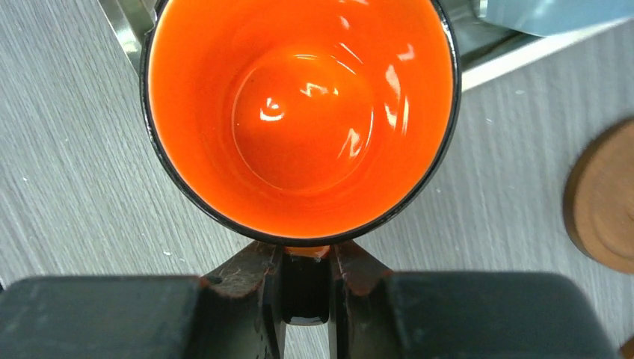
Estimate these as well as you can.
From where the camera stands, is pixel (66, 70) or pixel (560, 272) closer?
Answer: pixel (66, 70)
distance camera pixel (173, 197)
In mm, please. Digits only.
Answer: 210
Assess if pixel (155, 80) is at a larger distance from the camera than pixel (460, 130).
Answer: No
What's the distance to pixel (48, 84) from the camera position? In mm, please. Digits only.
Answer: 193
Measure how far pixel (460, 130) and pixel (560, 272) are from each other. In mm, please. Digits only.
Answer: 131
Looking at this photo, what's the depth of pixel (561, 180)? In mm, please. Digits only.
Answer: 215
